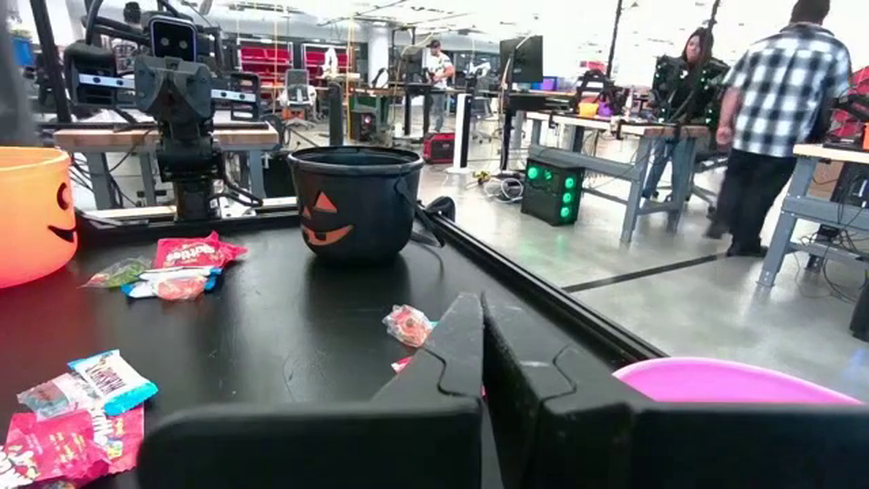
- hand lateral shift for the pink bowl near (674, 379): 10.5 centimetres to the right
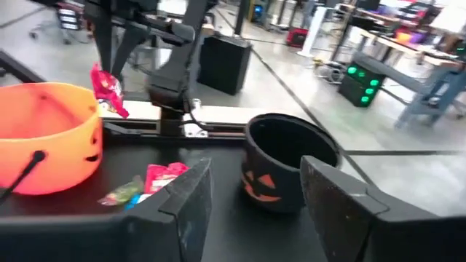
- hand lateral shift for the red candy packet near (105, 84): 16.3 centimetres to the left
